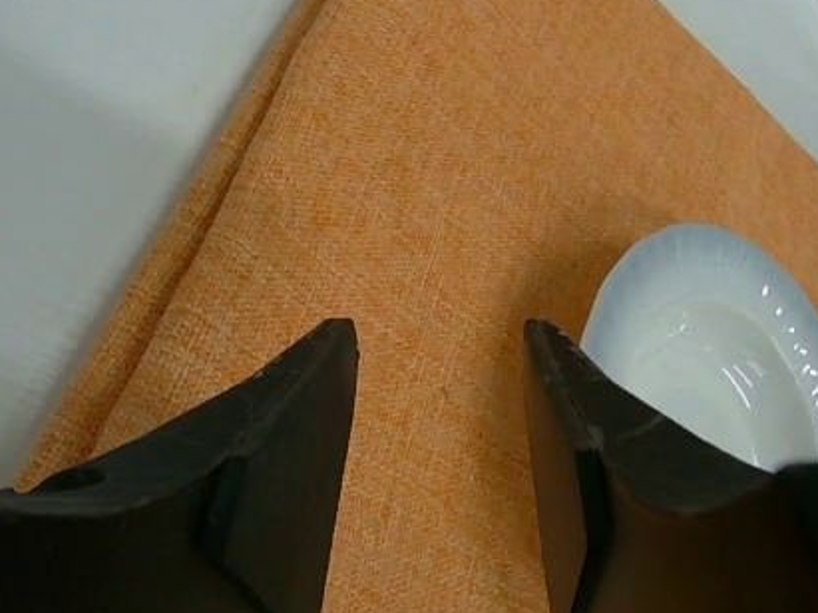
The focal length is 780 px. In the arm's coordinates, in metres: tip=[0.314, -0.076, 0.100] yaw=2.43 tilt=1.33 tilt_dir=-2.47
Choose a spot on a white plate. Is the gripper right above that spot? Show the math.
White plate: pixel (699, 321)
Going straight down, the gripper lands at: (265, 406)
Offset right in the picture ≈ 0.170 m
Offset up in the picture ≈ 0.050 m
Picture right, in the arm's axes = (cos(yaw), sin(yaw)) = (cos(2.43), sin(2.43)) = (-0.757, 0.653)
Picture up, in the arm's axes = (-sin(yaw), cos(yaw)) = (-0.653, -0.757)
Move = offset right · picture right + offset up · picture up = 0.170 · (-0.757, 0.653) + 0.050 · (-0.653, -0.757) = (-0.161, 0.073) m
Target = tip + move = (0.314, -0.076) + (-0.161, 0.073) = (0.153, -0.003) m
Length of the move = √((-0.161)² + 0.073²) = 0.177 m
Lined up (within 0.02 m)? 0.177 ≥ 0.02, so no
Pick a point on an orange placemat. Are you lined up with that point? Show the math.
Orange placemat: pixel (478, 112)
Going straight down, the gripper lands at: (265, 406)
Offset right in the picture ≈ 0.067 m
Offset up in the picture ≈ 0.115 m
Picture right, in the arm's axes = (cos(yaw), sin(yaw)) = (cos(2.43), sin(2.43)) = (-0.757, 0.653)
Picture up, in the arm's axes = (-sin(yaw), cos(yaw)) = (-0.653, -0.757)
Move = offset right · picture right + offset up · picture up = 0.067 · (-0.757, 0.653) + 0.115 · (-0.653, -0.757) = (-0.126, -0.043) m
Target = tip + move = (0.314, -0.076) + (-0.126, -0.043) = (0.188, -0.119) m
Length of the move = √((-0.126)² + (-0.043)²) = 0.133 m
Lined up (within 0.02 m)? 0.133 ≥ 0.02, so no
